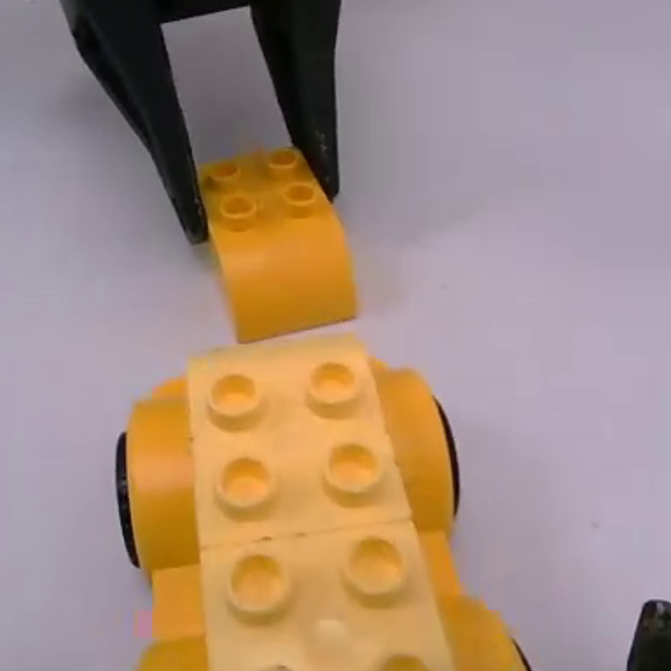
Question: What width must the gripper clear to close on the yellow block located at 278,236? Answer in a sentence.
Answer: Measured across, the yellow block located at 278,236 comes to 3.2 cm.

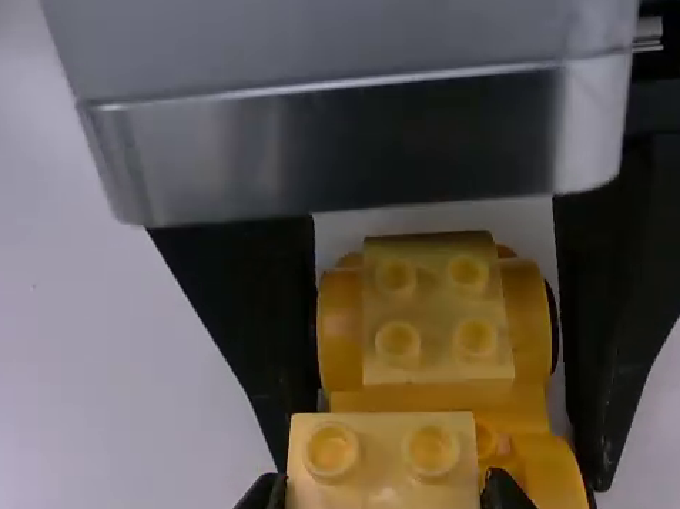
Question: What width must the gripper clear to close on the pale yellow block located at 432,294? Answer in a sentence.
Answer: Measured across, the pale yellow block located at 432,294 comes to 3.1 cm.

